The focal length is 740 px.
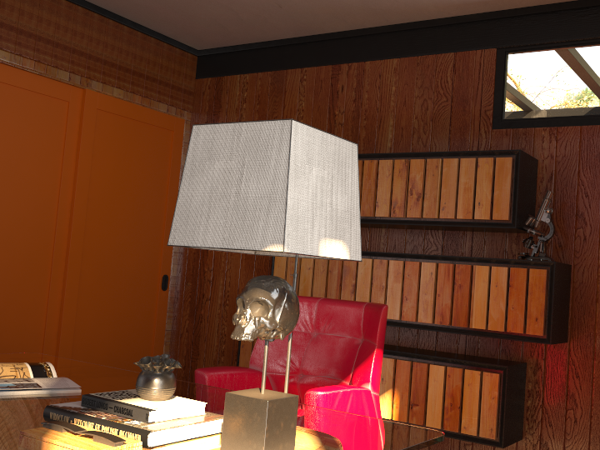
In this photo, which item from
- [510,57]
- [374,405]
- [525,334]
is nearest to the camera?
[374,405]

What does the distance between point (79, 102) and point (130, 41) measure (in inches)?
22.1

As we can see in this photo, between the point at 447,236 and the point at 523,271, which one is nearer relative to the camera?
the point at 523,271

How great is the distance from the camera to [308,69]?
4736mm

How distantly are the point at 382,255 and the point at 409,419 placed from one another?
864mm

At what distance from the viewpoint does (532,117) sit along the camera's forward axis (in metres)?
3.89

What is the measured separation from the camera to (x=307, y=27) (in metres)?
4.59

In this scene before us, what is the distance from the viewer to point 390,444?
6.22ft

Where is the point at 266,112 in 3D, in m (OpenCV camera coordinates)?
(-0.22, -0.75, 4.90)

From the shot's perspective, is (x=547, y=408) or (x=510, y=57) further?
(x=510, y=57)

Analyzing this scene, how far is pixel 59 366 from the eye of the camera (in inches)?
111

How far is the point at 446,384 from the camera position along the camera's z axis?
145 inches

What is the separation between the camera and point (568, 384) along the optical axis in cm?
365

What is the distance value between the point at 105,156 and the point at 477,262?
2.41m

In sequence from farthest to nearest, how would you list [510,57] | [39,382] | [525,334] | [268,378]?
[510,57] > [525,334] > [268,378] > [39,382]

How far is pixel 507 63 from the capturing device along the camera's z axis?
13.2 feet

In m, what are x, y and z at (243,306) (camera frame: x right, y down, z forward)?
(-0.13, 0.18, 1.67)

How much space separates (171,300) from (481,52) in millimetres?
2648

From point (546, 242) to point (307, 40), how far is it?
207 cm

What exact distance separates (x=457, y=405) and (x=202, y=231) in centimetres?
243

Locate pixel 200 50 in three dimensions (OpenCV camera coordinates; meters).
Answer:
(-0.70, -1.24, 5.26)

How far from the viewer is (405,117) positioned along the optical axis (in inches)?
170

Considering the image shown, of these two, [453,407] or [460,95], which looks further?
[460,95]
